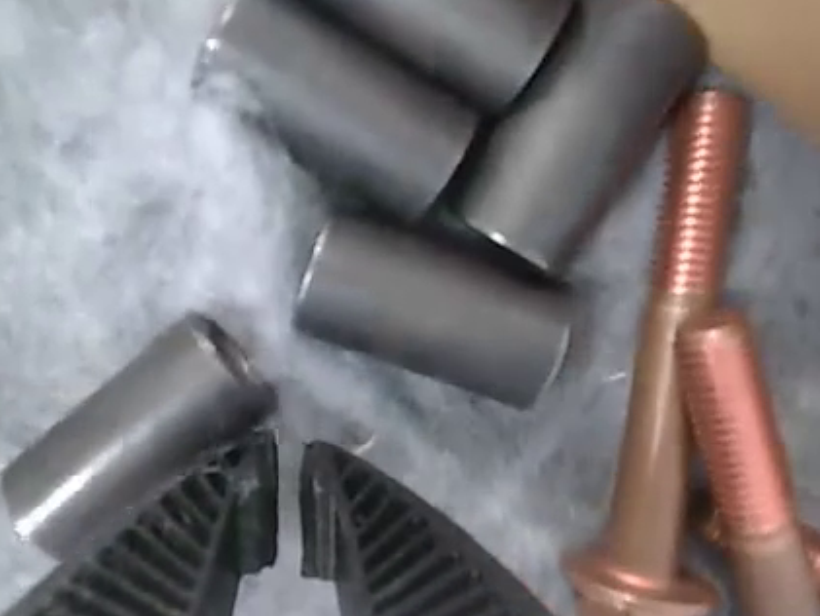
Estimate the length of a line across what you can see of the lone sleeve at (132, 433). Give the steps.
Physical size ≈ 4.0 cm
Endpoints: (11, 519), (244, 356)
Size in the image = √((244 − 11)² + (519 − 356)²) = 284 px
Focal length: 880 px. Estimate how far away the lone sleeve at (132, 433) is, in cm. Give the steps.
Distance = focal length × physical size ÷ size in the image = 880 × 4.0 ÷ 284 = 12.4 cm
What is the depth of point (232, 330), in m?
0.133
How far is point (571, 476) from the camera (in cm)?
13.3
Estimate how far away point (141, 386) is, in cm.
12.5
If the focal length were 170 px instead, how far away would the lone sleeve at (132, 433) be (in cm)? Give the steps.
Distance = focal length × physical size ÷ size in the image = 170 × 4.0 ÷ 284 = 2.4 cm
